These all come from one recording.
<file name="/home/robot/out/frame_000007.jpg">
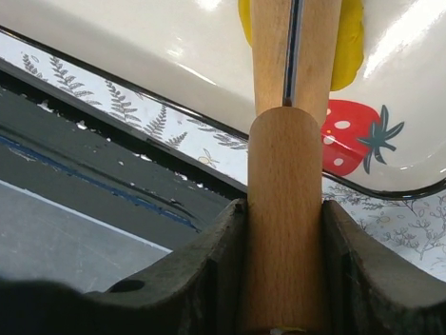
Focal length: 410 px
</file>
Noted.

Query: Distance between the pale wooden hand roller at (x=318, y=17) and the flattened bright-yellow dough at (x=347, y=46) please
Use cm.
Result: I get 4.9 centimeters.
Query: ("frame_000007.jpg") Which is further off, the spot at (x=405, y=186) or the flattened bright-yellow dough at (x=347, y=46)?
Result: That's the spot at (x=405, y=186).
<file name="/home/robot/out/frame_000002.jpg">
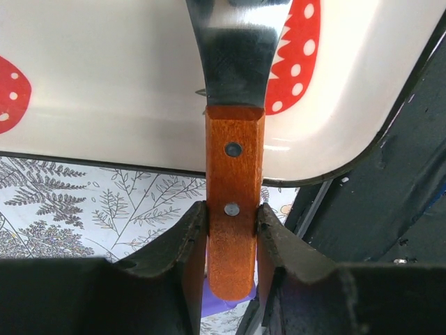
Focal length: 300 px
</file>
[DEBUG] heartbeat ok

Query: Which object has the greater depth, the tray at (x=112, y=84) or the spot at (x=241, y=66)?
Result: My answer is the tray at (x=112, y=84).
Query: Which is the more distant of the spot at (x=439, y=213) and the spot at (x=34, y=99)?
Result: I think the spot at (x=439, y=213).
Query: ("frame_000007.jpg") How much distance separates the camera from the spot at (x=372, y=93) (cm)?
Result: Estimated at 23.5 centimeters.
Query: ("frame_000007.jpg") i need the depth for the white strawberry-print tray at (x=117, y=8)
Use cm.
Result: 22.8 centimeters, roughly.
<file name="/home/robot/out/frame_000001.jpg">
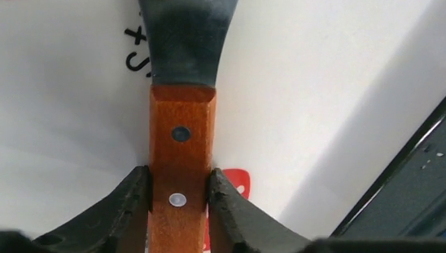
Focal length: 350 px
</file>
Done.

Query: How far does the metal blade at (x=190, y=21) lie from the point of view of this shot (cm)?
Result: 10.8 centimeters, roughly.
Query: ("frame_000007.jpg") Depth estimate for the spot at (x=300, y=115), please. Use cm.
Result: Approximately 15.1 centimeters.
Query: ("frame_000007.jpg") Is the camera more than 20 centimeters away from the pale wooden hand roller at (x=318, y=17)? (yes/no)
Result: no
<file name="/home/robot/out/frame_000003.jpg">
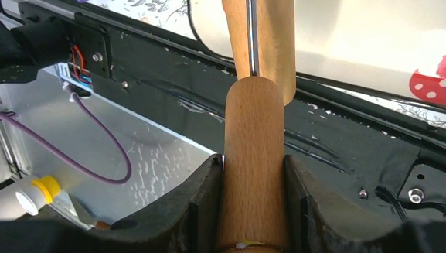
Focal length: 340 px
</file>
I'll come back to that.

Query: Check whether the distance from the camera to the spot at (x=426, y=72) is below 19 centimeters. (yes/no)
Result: no
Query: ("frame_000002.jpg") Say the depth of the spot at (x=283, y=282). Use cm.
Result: It's about 6.2 centimeters away.
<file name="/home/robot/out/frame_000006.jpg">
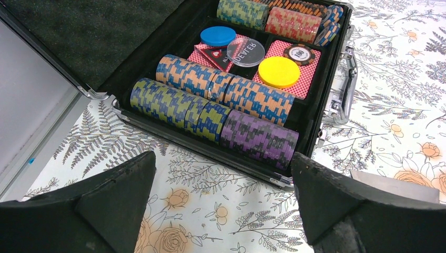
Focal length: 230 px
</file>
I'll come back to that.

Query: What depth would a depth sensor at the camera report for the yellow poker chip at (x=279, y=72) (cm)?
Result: 27.0 centimeters.
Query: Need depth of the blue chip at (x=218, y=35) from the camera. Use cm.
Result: The camera is 31.3 centimeters from the blue chip at (x=218, y=35).
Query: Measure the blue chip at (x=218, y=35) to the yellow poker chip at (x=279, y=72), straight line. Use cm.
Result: Best guess: 10.5 centimeters.
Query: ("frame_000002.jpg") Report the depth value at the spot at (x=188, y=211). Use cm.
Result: 12.6 centimeters from the camera.
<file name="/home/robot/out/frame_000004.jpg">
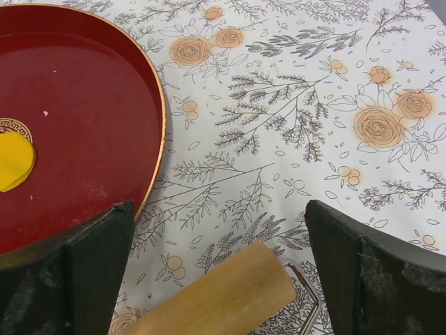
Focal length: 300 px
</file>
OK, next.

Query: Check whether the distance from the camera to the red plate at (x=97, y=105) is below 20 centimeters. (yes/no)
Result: no
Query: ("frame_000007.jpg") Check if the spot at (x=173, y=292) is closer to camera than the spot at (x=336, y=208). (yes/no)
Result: yes
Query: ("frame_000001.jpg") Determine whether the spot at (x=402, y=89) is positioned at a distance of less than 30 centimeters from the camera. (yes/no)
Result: yes
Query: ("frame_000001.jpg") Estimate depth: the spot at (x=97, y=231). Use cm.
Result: 7.6 centimeters.
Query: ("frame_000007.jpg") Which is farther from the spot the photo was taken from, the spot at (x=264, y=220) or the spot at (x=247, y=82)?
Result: That would be the spot at (x=247, y=82).
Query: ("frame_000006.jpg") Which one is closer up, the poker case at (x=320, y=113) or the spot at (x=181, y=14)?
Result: The poker case at (x=320, y=113), it seems.
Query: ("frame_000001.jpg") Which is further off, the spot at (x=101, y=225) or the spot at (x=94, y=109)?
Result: The spot at (x=94, y=109).
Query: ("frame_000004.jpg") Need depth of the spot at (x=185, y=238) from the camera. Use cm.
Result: Maybe 21.0 centimeters.
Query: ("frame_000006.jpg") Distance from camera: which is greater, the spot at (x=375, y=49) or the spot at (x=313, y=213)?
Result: Farther: the spot at (x=375, y=49)
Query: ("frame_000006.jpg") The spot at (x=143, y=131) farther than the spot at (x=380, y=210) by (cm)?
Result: Just about 19.2 centimeters.
